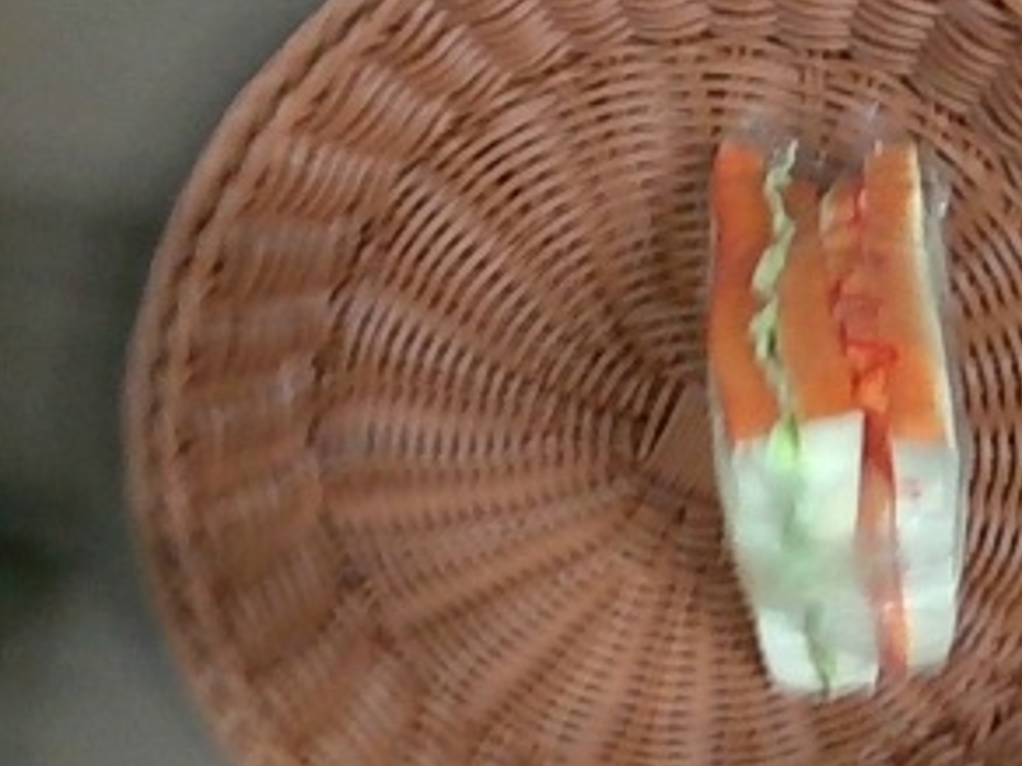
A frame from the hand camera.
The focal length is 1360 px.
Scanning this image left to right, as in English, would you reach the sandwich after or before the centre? after
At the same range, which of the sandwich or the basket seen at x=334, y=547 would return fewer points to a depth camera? the sandwich
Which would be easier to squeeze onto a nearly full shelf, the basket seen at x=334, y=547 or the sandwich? the sandwich
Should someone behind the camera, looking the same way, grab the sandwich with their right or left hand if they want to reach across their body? left
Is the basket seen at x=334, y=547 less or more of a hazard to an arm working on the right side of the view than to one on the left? less
